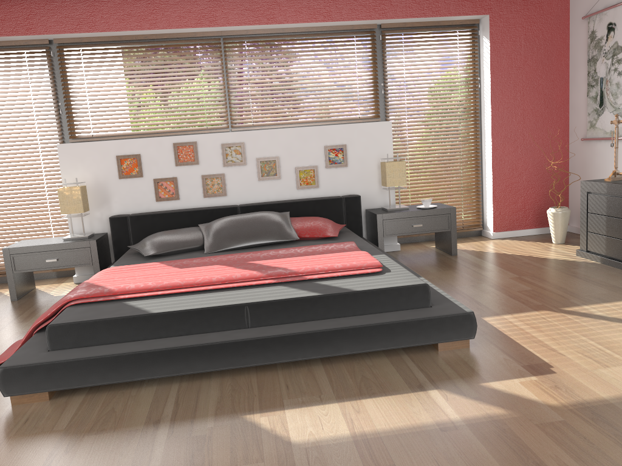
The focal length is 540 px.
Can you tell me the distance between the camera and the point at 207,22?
15.2 ft

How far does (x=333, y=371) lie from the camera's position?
249 centimetres

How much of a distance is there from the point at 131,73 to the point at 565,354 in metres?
4.09

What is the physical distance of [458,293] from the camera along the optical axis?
11.7 feet

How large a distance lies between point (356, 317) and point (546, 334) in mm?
984

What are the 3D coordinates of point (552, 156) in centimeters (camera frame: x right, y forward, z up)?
(235, 525, 74)

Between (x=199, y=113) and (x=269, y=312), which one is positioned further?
(x=199, y=113)

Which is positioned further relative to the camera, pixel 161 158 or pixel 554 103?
pixel 554 103

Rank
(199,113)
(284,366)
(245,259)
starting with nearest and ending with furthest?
(284,366), (245,259), (199,113)

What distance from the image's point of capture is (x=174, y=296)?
9.25ft

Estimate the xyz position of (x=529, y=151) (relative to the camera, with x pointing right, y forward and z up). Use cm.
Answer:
(212, 521, 79)

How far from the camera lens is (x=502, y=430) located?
6.22ft

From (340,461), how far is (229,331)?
97cm

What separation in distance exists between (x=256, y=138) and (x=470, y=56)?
227cm

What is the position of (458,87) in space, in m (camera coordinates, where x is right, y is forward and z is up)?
(1.43, 5.21, 1.41)

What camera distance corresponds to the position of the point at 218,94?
4963 millimetres

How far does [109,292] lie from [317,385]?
1252 millimetres

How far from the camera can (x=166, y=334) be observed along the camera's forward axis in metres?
2.56

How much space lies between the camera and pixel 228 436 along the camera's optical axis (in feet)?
6.52

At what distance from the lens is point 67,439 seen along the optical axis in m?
2.05

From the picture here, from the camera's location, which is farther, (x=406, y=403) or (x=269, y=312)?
(x=269, y=312)

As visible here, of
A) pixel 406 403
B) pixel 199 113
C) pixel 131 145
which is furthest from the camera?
pixel 199 113

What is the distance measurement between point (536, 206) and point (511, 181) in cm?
38
